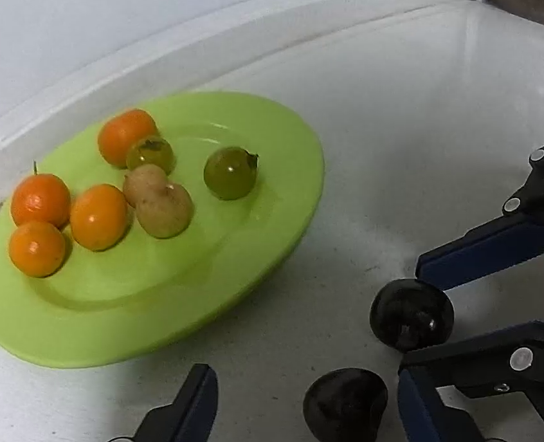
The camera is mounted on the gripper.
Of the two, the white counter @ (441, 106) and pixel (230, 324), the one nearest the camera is pixel (230, 324).
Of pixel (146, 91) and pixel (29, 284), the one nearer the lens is pixel (29, 284).
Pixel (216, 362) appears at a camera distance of 148 mm.
